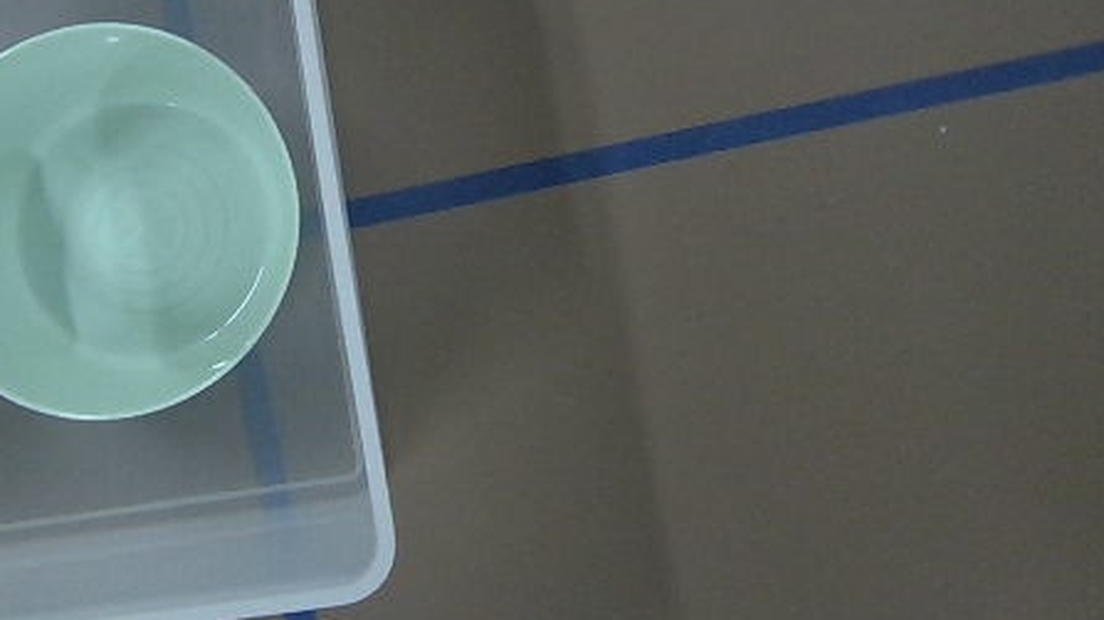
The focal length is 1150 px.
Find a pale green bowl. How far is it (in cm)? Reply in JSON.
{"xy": [104, 201], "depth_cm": 38.9}
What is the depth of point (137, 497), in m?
0.381
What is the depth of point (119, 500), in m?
0.382
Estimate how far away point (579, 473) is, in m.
0.376
